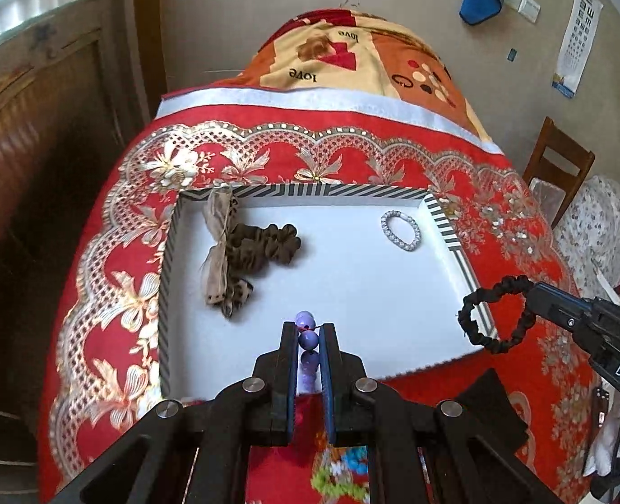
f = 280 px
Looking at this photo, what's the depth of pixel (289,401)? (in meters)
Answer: 0.074 m
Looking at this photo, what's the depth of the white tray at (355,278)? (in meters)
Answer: 0.299 m
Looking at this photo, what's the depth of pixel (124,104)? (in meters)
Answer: 0.493 m
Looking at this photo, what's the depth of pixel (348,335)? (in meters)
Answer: 0.261 m
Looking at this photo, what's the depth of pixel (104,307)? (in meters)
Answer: 0.235 m
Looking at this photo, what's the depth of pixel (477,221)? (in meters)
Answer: 0.401 m
